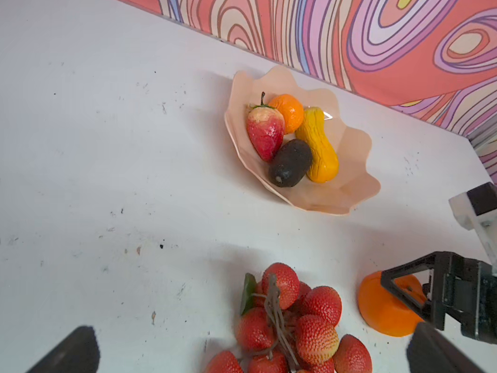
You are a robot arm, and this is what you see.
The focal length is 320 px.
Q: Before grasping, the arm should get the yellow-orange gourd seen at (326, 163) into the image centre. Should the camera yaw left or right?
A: right
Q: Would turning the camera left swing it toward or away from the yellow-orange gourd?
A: away from
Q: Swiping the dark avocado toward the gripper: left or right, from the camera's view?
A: left
